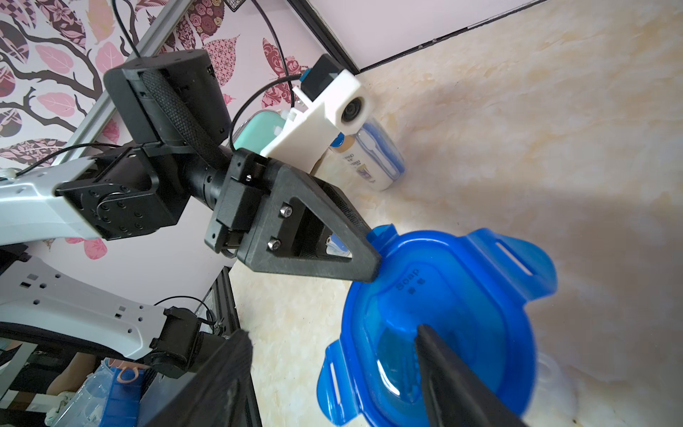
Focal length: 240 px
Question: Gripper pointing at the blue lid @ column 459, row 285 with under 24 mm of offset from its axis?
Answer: no

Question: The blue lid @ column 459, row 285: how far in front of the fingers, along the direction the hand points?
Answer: 22 mm

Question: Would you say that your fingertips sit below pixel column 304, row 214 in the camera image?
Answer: yes

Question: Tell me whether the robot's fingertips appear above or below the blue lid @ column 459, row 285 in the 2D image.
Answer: below

